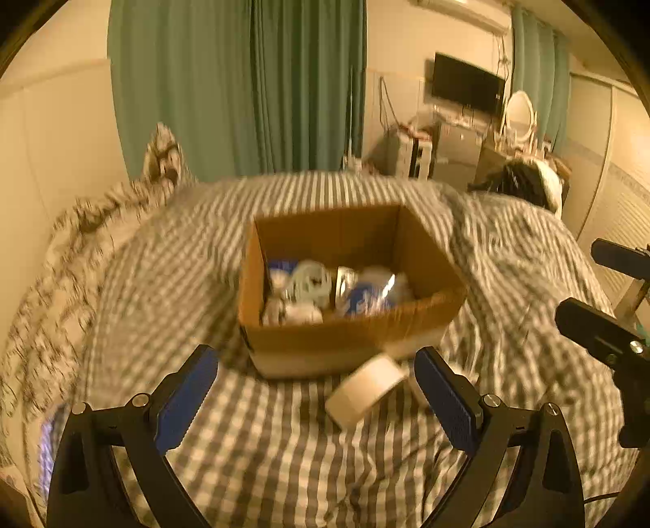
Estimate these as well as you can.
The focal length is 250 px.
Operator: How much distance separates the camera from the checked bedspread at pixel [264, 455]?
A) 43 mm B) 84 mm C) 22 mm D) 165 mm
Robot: D)
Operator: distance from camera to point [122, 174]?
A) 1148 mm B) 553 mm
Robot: B)
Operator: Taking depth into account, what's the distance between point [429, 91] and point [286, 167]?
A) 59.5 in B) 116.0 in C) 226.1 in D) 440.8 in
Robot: A)
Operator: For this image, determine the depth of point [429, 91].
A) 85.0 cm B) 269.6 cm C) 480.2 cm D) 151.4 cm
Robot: D)
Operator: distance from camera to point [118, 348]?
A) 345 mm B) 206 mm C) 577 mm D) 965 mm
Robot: B)
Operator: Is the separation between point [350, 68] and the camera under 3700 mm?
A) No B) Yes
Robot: B)
